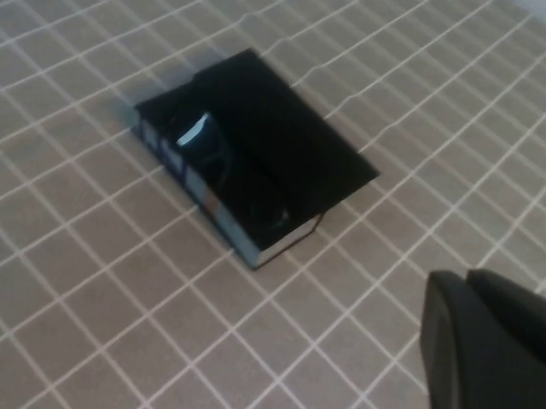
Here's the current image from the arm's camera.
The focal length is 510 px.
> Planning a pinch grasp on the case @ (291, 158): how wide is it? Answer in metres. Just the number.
0.165
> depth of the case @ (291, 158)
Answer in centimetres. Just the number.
41.4
